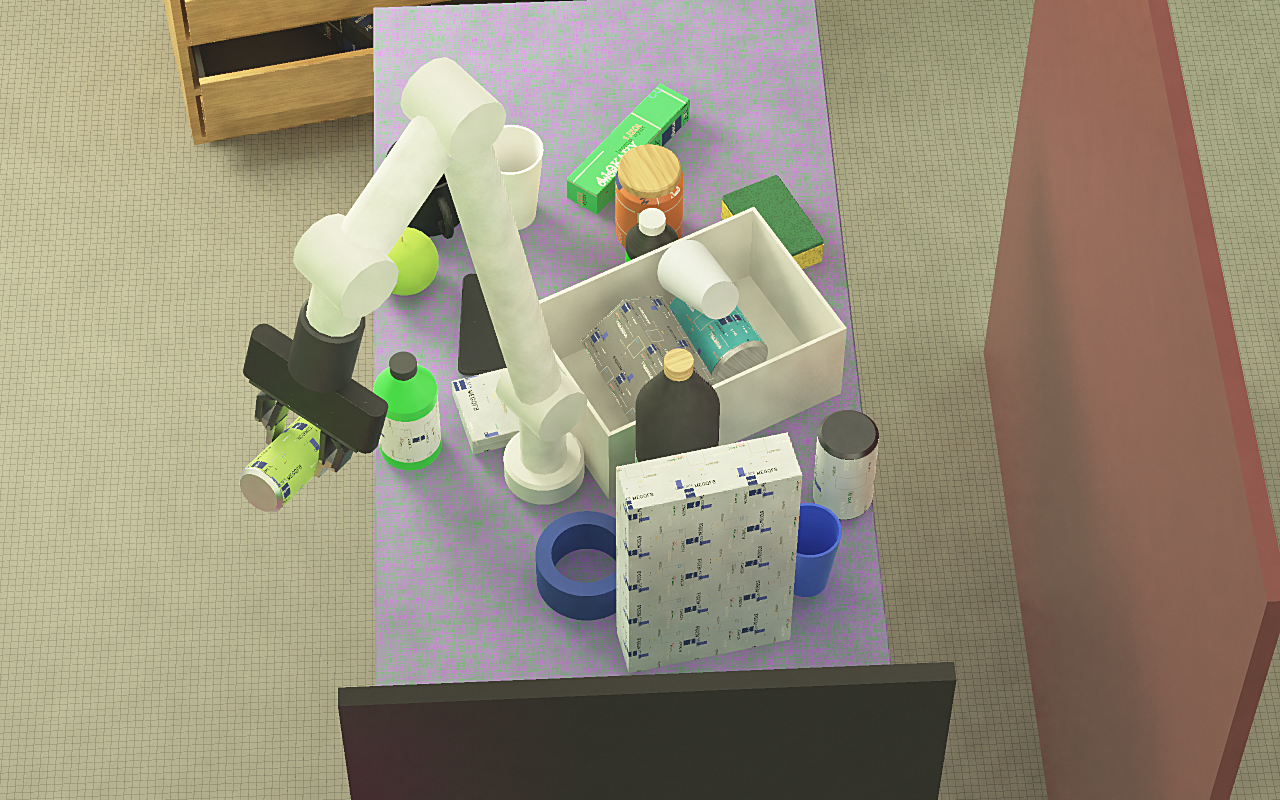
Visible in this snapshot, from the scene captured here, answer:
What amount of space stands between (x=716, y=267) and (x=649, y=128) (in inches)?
13.06

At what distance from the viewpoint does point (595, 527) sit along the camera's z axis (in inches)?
136.63

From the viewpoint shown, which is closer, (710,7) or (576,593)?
(576,593)

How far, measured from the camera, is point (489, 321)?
3.68 m

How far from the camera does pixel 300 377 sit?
307.1 cm

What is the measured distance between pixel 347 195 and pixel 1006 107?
1.01m

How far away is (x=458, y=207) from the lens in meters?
3.10

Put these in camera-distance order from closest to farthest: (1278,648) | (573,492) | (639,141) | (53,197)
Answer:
(573,492)
(639,141)
(1278,648)
(53,197)

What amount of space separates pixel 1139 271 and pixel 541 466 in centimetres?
67.9

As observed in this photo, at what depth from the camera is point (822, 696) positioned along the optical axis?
2.97m

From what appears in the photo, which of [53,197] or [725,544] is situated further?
[53,197]

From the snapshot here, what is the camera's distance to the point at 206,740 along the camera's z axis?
13.950ft

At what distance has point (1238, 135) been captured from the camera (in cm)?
488.9

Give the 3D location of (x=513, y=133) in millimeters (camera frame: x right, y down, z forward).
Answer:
(-147, -309, 3725)

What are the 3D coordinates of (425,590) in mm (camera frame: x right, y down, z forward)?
(-232, 206, 3473)

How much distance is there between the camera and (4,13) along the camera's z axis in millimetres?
5033

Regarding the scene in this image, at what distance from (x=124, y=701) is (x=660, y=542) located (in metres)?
1.30
